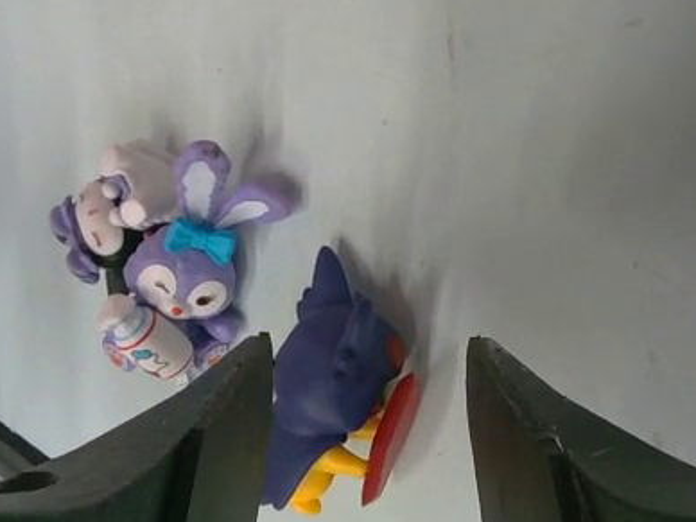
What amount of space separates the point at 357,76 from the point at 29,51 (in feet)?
0.639

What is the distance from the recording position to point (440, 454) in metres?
0.203

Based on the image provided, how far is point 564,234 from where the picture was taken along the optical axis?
0.165m

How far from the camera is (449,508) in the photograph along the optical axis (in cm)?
20.4

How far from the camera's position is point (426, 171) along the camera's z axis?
189 millimetres

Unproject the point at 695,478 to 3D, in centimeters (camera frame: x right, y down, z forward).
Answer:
(3.8, 2.4, 7.5)

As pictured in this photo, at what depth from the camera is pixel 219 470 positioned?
100mm

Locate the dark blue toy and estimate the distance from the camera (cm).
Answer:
(332, 397), 18.1 cm

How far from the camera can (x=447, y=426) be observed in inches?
7.85

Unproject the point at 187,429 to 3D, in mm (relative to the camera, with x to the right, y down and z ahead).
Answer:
(-22, 23, 95)

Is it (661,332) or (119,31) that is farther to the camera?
(119,31)

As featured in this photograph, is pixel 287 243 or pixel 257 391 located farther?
pixel 287 243

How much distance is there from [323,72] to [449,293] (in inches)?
2.93

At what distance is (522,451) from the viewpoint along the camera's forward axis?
9.2 cm

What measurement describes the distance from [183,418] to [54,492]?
1.10 inches

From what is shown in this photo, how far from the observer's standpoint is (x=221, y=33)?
0.764 feet

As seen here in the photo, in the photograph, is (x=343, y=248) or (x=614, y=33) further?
(x=343, y=248)

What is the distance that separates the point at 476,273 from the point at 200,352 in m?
0.112
